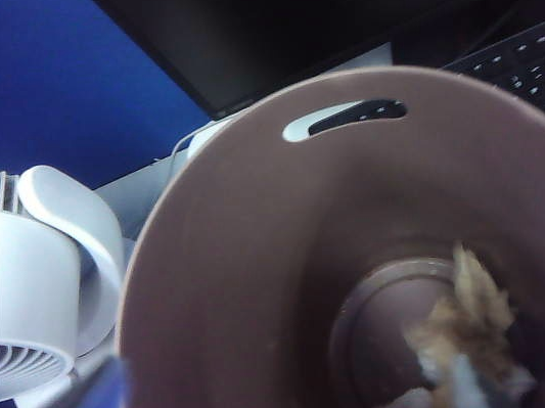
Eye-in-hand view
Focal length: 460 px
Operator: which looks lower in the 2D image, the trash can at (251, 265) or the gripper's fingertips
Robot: In the 2D image, the gripper's fingertips appear lower than the trash can at (251, 265).
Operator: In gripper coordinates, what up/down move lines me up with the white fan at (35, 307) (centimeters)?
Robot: Move the gripper 17.4 centimeters down.
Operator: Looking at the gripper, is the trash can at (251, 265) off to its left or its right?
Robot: For the trash can at (251, 265), it's left.
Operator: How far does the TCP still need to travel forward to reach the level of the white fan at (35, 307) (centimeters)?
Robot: Roughly 18.7 centimeters.
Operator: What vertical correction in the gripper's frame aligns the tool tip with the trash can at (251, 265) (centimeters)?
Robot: Move 11.0 centimeters down.
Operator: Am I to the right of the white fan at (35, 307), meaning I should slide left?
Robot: yes
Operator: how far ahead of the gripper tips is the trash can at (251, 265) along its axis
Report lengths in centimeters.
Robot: Something like 16.0 centimeters.
